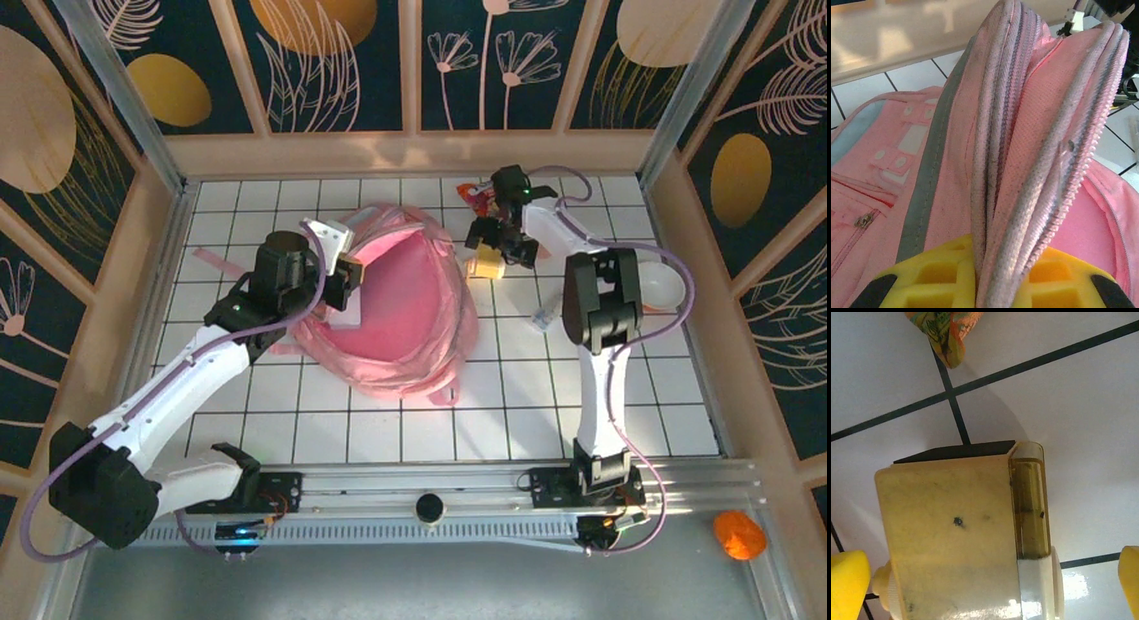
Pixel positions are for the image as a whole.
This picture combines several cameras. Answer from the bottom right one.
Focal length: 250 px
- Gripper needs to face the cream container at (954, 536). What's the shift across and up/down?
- 1.3 centimeters to the left and 1.4 centimeters up.
